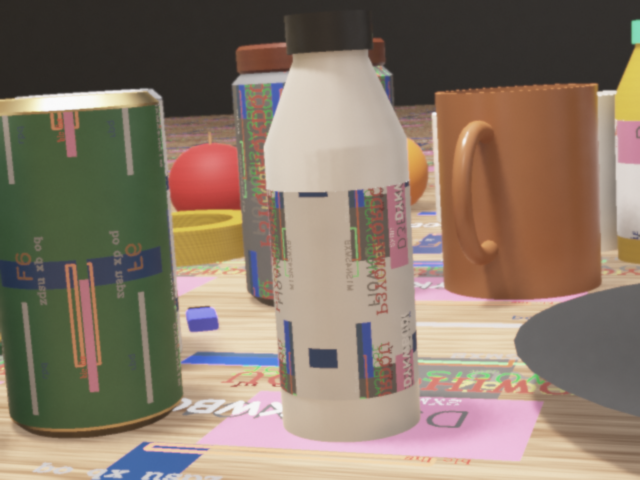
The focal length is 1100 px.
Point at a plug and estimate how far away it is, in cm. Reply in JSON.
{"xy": [202, 319], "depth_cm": 55.0}
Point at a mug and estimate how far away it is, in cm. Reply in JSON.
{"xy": [520, 191], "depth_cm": 56.9}
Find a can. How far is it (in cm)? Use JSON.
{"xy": [86, 265], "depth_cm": 38.4}
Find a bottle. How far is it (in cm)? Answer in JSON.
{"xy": [341, 239], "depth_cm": 36.4}
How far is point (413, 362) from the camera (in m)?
0.39
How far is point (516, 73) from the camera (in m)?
3.23
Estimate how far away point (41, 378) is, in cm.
39.1
